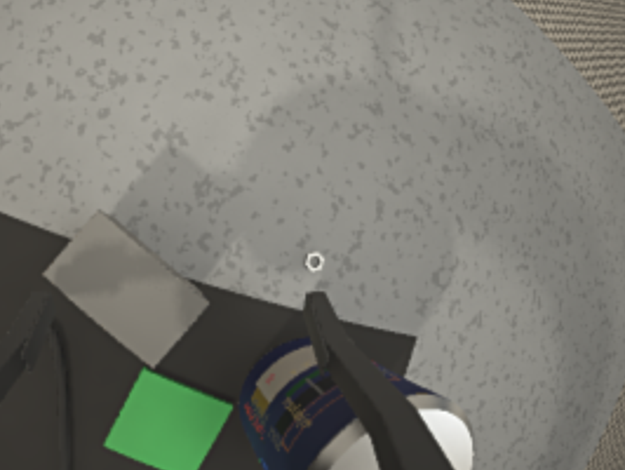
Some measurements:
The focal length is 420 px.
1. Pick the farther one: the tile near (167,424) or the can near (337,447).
The tile
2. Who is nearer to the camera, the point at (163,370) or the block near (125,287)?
The block near (125,287)
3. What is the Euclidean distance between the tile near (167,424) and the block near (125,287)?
9.8 cm
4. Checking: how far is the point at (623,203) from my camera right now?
36.2 cm
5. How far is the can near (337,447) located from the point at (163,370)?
12.0 cm
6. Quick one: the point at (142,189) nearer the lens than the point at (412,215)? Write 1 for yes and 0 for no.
1
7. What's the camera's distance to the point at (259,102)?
22.7 cm
